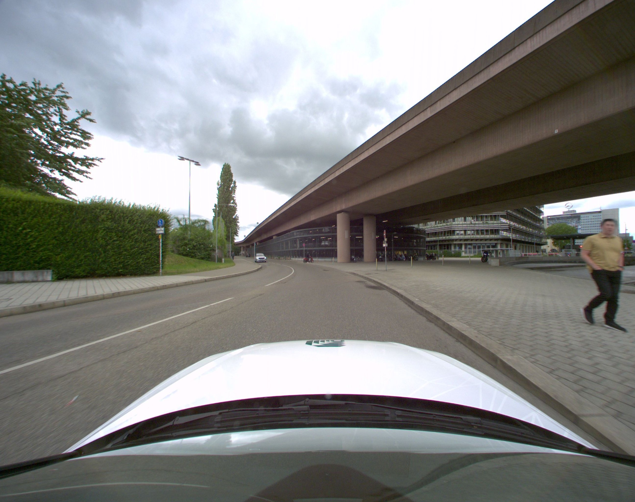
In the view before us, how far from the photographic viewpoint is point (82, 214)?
37.8 feet

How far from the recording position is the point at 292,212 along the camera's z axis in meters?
51.0

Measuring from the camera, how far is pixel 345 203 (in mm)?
34241

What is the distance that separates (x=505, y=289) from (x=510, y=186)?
90.3 ft

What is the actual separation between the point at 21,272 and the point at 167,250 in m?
5.50

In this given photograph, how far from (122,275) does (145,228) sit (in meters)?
2.94

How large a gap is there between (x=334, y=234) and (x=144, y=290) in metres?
36.8

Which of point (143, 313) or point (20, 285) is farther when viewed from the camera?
point (20, 285)

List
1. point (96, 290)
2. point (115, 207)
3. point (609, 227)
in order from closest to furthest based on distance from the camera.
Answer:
point (609, 227)
point (96, 290)
point (115, 207)

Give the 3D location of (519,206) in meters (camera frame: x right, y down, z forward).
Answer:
(26.68, -5.76, 32.04)

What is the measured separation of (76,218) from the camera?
11.3m

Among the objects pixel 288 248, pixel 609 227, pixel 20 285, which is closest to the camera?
pixel 609 227

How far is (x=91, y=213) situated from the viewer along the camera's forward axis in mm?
11781

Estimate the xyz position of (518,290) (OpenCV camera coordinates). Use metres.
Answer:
(6.39, 1.31, 7.72)

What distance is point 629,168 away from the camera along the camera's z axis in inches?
795

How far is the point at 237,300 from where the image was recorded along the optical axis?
745cm

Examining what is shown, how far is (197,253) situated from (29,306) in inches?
1065

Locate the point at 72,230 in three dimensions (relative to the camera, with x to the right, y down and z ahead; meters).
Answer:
(-11.79, -0.88, 11.25)

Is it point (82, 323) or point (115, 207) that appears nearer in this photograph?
point (82, 323)

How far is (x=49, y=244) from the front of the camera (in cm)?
1069

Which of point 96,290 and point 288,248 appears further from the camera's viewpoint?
point 288,248

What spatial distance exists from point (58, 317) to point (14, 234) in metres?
8.22

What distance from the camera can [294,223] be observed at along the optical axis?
187 ft
